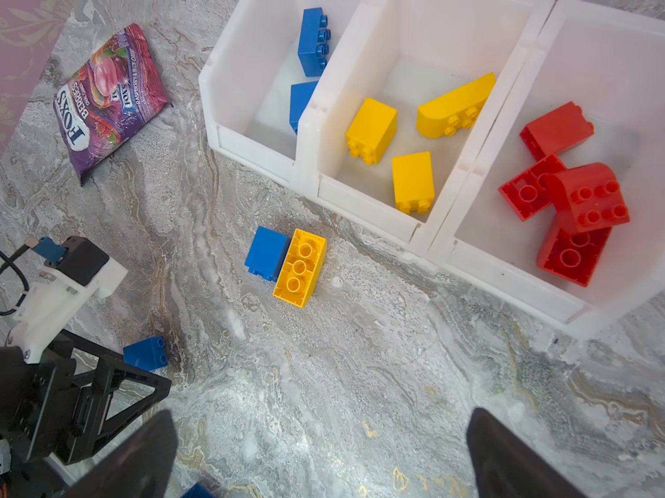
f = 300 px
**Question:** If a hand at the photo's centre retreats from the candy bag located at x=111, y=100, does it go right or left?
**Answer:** right

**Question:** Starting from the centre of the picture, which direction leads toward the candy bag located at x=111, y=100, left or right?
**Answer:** left

